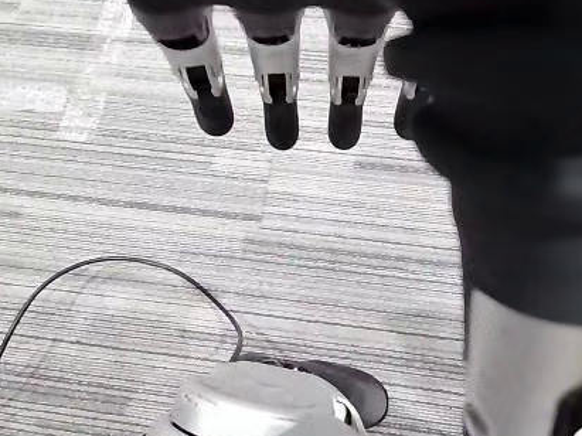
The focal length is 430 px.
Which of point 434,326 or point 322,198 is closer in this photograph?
point 434,326

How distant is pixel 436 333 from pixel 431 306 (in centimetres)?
3.4

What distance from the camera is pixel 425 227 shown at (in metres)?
0.562

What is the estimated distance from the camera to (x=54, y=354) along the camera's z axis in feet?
1.896

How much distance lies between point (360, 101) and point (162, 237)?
0.493 metres

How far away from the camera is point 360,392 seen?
49.1 cm

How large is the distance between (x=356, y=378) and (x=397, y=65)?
19.11 inches

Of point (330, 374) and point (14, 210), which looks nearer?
point (330, 374)

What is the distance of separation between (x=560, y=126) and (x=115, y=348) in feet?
1.981

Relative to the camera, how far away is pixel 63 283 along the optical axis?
0.610 metres

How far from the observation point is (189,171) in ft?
2.110

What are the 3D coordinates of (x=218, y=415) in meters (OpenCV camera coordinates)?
(-0.043, 0.119, 0.256)

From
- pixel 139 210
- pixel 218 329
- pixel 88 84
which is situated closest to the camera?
pixel 218 329

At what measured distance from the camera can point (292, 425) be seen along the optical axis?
24.8 centimetres

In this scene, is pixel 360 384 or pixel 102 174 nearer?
pixel 360 384

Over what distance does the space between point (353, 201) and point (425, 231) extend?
106 millimetres

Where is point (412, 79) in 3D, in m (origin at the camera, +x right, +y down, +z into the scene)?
(0.020, -0.023, 0.072)

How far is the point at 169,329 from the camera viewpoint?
0.565m

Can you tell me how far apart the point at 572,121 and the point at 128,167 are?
2.194ft

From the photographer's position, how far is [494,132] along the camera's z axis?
0.061 m

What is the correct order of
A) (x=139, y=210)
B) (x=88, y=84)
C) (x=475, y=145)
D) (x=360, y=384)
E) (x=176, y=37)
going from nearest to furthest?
1. (x=475, y=145)
2. (x=176, y=37)
3. (x=360, y=384)
4. (x=139, y=210)
5. (x=88, y=84)

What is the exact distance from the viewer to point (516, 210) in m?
0.063

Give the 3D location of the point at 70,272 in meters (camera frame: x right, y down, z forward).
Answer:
(-0.301, 0.076, 0.614)
